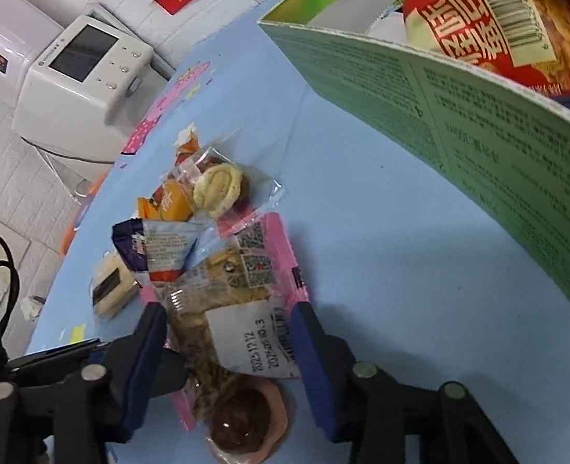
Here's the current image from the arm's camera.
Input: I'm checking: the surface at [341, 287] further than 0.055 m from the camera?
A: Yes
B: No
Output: A
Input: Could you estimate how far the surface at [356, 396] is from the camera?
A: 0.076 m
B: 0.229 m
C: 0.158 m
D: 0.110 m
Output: A
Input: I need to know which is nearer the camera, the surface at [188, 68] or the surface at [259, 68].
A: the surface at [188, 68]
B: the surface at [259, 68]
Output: B
